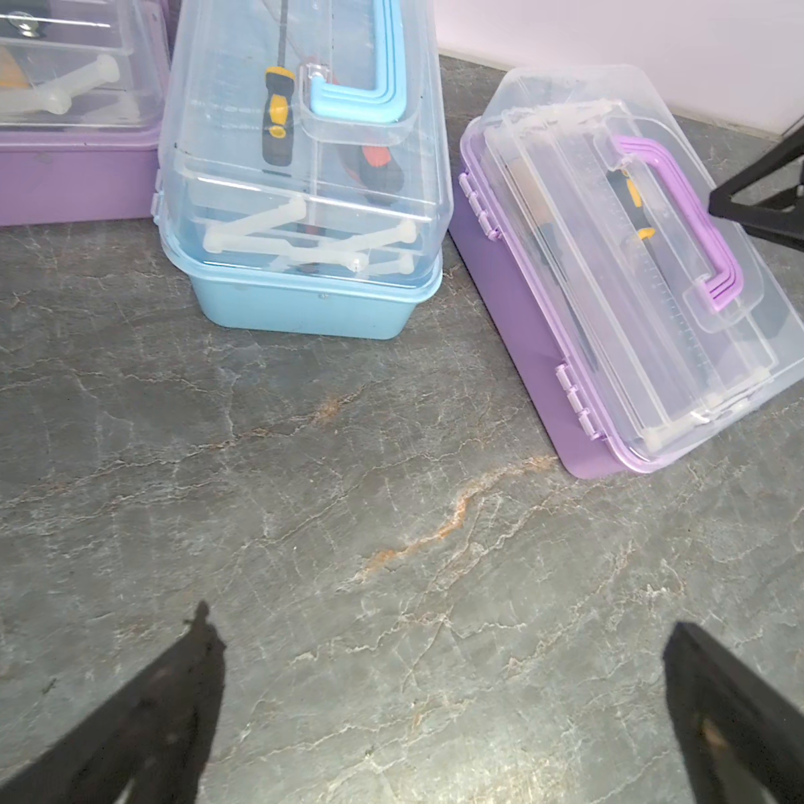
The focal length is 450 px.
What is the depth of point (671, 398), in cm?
31.2
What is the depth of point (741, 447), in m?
0.430
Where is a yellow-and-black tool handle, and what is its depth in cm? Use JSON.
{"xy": [279, 79], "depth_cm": 23.9}
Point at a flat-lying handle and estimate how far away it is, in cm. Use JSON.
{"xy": [725, 283], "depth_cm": 34.2}
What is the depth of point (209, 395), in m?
0.291
